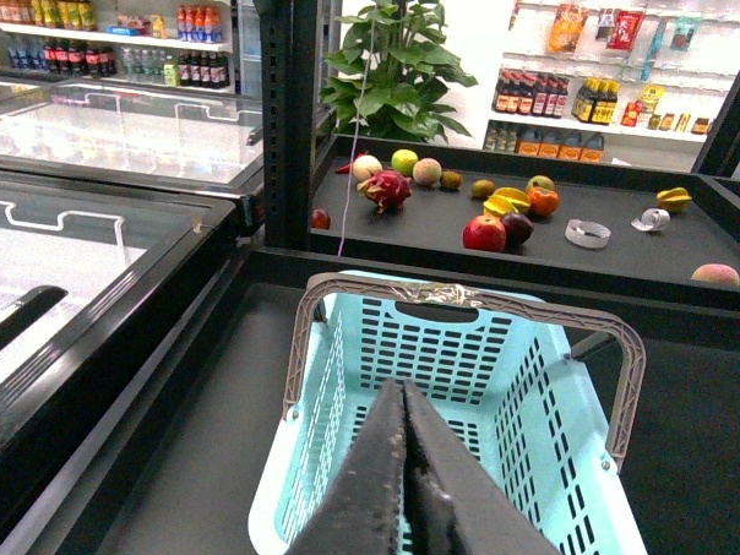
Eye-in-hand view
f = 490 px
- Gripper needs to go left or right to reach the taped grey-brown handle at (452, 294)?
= right
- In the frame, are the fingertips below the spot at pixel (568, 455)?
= no
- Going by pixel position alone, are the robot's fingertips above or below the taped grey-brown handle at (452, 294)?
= below
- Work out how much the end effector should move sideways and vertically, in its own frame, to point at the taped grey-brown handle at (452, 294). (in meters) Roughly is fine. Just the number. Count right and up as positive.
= [0.07, -0.13]
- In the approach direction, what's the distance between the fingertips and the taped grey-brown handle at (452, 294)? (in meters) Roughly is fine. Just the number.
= 0.26
